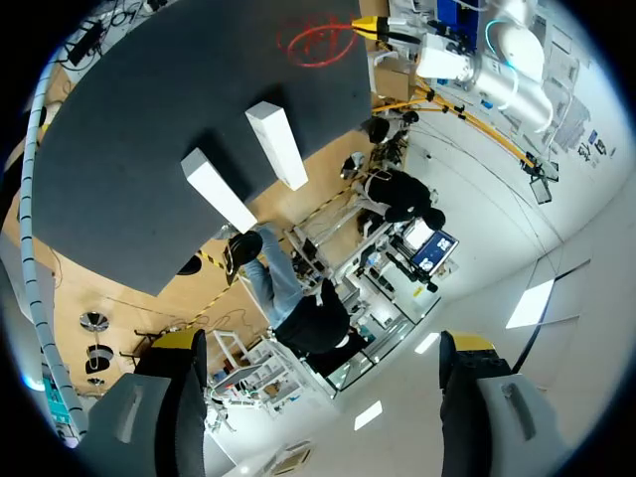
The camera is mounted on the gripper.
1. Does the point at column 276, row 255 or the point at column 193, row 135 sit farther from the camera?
The point at column 276, row 255.
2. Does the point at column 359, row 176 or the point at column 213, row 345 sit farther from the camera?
The point at column 213, row 345.
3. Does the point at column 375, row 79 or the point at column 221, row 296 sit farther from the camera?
The point at column 221, row 296.
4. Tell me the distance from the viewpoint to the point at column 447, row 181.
About 8.5 feet.
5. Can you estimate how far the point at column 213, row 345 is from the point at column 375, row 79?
About 13.6 feet.
